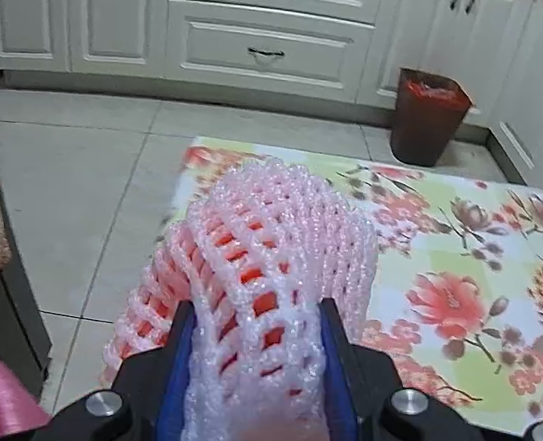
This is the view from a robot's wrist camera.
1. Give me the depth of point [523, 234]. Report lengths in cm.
Roughly 46.4 cm.
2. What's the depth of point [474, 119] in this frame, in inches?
It's 69.4 in away.
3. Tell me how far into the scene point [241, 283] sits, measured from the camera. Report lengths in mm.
Its depth is about 110 mm.
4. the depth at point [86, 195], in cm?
It's about 130.2 cm away.
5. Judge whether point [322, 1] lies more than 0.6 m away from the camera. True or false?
true
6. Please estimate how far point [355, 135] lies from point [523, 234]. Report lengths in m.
The distance is about 1.353 m.
